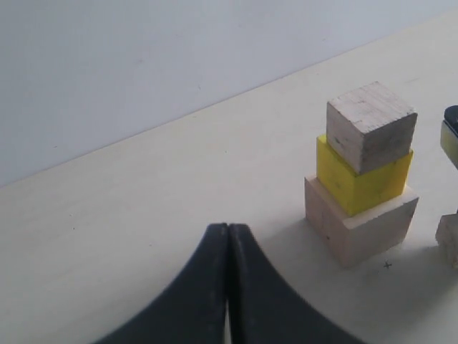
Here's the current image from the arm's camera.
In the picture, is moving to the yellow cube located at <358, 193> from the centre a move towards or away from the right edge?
Towards.
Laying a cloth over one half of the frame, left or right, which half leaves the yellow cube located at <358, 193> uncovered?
Left.
